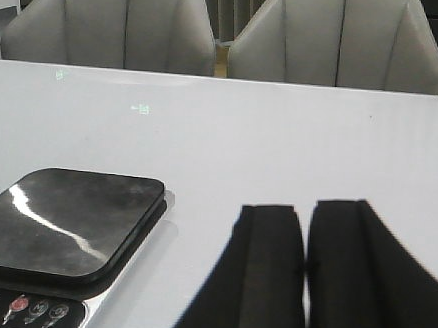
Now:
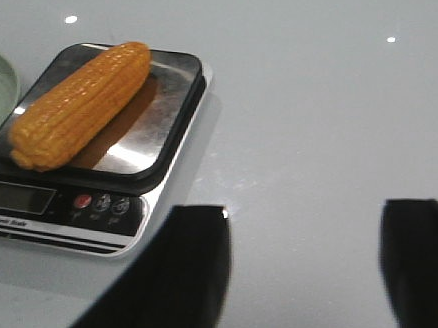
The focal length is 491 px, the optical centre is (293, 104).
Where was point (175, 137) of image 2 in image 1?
[129, 247]
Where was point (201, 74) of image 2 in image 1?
[162, 197]
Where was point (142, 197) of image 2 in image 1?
[84, 302]
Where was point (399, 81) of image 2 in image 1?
hidden
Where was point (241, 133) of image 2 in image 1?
[196, 255]
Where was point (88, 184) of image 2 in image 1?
[28, 289]
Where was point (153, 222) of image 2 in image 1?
out of view
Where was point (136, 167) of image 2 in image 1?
[83, 270]
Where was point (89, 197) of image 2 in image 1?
[26, 301]
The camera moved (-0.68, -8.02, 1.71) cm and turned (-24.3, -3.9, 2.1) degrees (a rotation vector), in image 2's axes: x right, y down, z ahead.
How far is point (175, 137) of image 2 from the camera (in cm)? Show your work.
In image 1: (129, 247)
Lens distortion: small
Without the rotation = (129, 247) rotated by (24.3, 3.9, -2.1) degrees = (172, 39)
Shift in y = 39 − 137 = -98 px
Pixels from centre = 39 − 104 = -65 px
Depth = (focal length × move down − pixels from centre × move ahead) ÷ shift = (491 × (-8.02) − (-65) × 1.71) ÷ (-98) = (-3937.82 − (-111.15)) ÷ (-98) = -3826.67 ÷ (-98) = 39.0 cm
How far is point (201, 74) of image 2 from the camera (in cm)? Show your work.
In image 1: (162, 197)
Lens distortion: small
Without the rotation = (162, 197) rotated by (24.3, 3.9, -2.1) degrees = (196, -10)
Shift in y = -10 − 74 = -84 px
Pixels from centre = -10 − 104 = -114 px
Depth = (focal length × move down − pixels from centre × move ahead) ÷ shift = (491 × (-8.02) − (-114) × 1.71) ÷ (-84) = (-3937.82 − (-194.94)) ÷ (-84) = -3742.88 ÷ (-84) = 44.6 cm
